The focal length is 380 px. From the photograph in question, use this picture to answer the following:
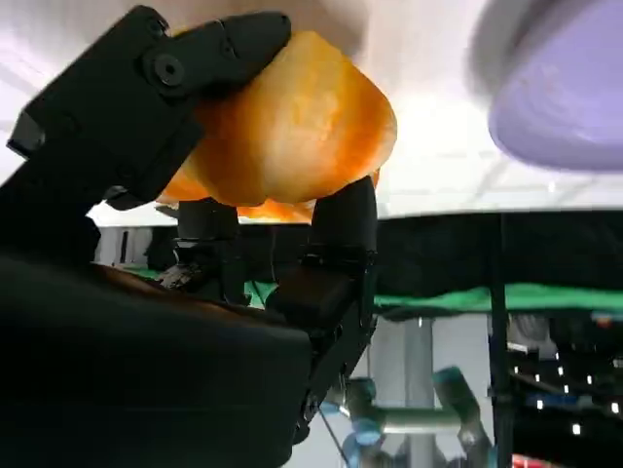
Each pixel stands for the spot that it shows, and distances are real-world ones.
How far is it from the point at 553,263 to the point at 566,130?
0.601 metres

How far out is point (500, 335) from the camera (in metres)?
0.698

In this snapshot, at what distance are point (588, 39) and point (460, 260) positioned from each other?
624mm

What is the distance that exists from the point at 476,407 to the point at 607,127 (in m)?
1.240

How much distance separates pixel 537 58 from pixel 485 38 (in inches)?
1.46

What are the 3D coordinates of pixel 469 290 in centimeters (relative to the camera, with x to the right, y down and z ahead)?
(29.6, 9.8, 71.4)

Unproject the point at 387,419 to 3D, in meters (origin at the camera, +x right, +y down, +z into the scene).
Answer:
(0.226, 0.540, 1.126)

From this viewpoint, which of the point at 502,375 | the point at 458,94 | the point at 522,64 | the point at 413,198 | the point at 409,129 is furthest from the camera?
the point at 502,375

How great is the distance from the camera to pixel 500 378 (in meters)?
0.684

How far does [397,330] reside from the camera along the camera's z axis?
2.130 metres

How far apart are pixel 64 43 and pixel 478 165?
10.17 inches

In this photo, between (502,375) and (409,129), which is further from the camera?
(502,375)

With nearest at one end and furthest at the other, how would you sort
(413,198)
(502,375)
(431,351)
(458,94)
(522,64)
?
(522,64) → (458,94) → (413,198) → (502,375) → (431,351)

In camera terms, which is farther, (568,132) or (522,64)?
(568,132)

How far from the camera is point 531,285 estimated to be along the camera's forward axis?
0.697 m

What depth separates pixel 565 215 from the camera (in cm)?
71.8

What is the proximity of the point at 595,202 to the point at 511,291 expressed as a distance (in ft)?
1.254

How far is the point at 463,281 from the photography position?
719 millimetres

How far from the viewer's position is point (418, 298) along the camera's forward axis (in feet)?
2.402

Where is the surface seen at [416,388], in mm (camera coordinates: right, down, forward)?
(555, 804, 2022)

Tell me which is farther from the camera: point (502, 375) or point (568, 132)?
point (502, 375)

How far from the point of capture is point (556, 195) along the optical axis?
357 millimetres

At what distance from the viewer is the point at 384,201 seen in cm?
37.9
